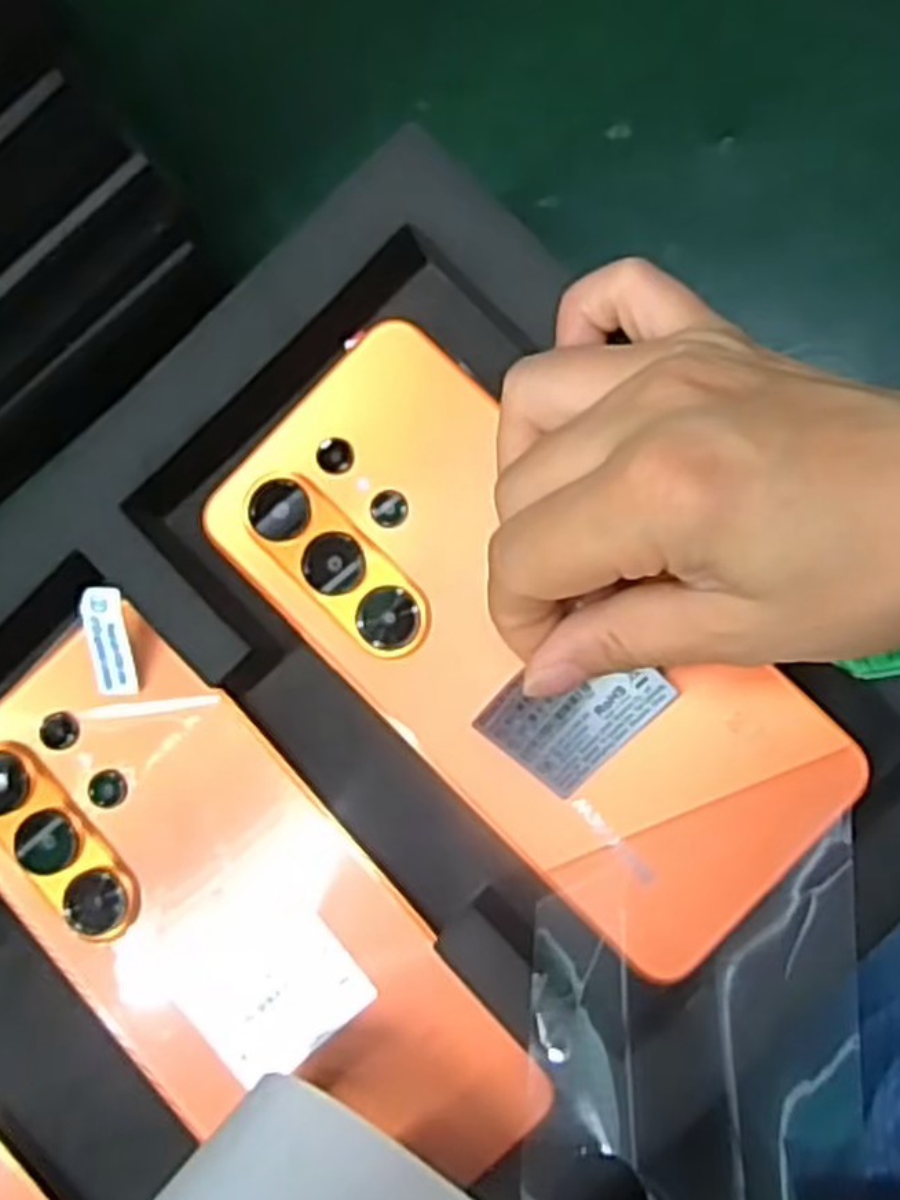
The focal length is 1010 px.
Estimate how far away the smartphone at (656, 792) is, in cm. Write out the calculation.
Edges: (286, 414), (779, 882)
Physical size across the view: about 16.7 cm
Apparent size = sqrt((779 - 286)^2 + (882 - 414)^2) = 680 px
Distance = focal length * physical size / apparent size = 1010 * 16.7 / 680 = 24.8 cm
